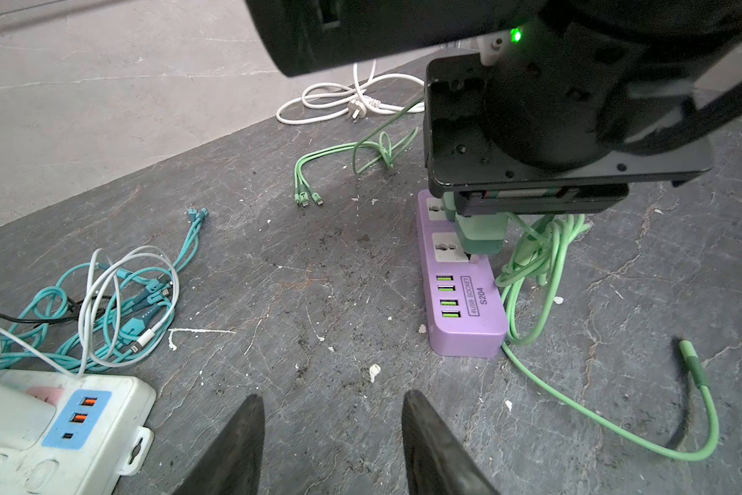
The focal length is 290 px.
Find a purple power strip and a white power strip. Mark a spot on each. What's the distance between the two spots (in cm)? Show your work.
Purple power strip: pixel (465, 309), depth ≈ 21.0 cm
White power strip: pixel (51, 481), depth ≈ 17.6 cm
Gap in the image plane ≈ 28.1 cm
Depth gap = 21.0 − 17.6 = 3.4 cm
Total distance = √(gap in the image plane² + depth gap²) = √(28.1² + 3.4²) = 28.3 cm
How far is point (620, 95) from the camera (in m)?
0.080
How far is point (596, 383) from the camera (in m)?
0.194
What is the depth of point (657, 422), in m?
0.175
